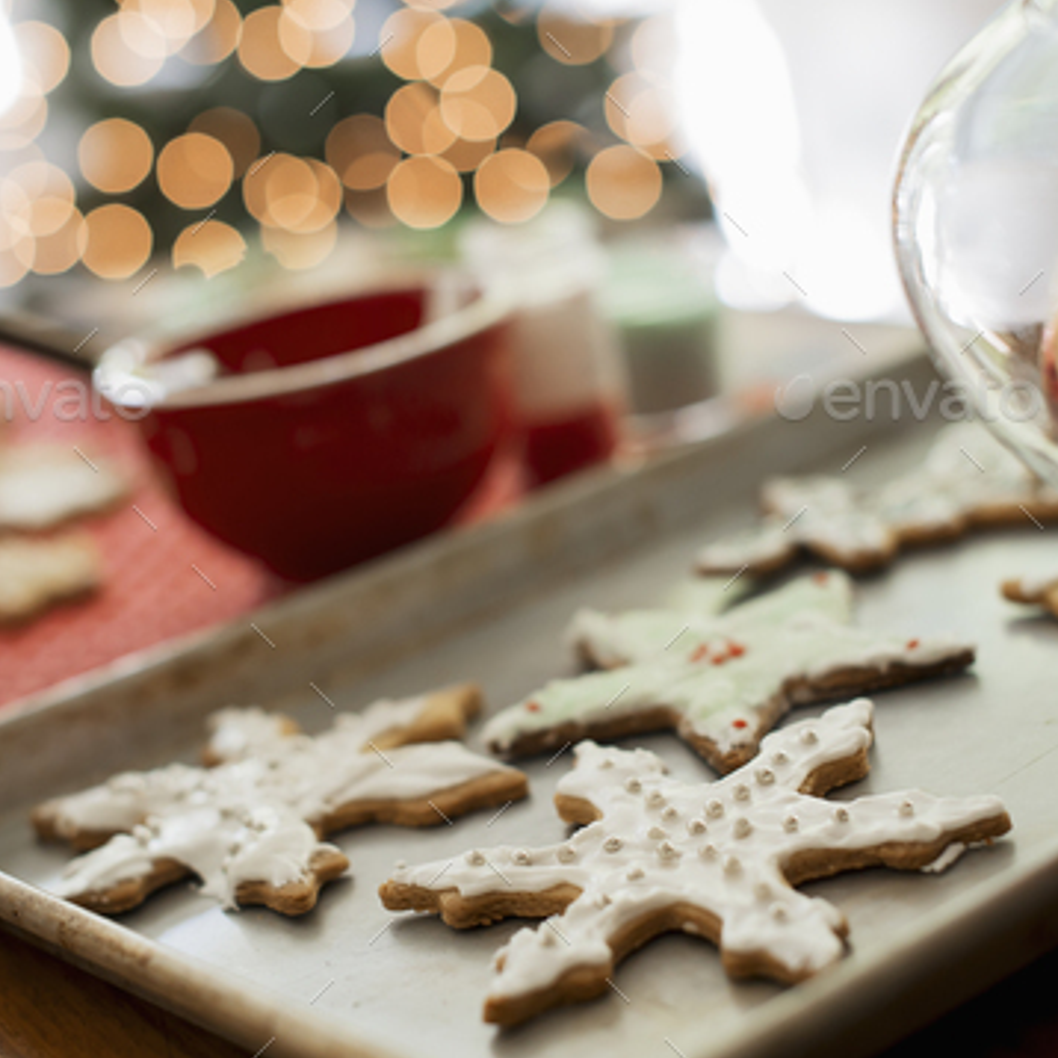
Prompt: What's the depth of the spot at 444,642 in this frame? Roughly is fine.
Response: 530 mm

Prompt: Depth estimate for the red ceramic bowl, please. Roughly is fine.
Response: 554 mm

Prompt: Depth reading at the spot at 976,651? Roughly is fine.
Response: 450 mm

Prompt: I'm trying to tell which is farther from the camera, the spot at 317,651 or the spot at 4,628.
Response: the spot at 4,628

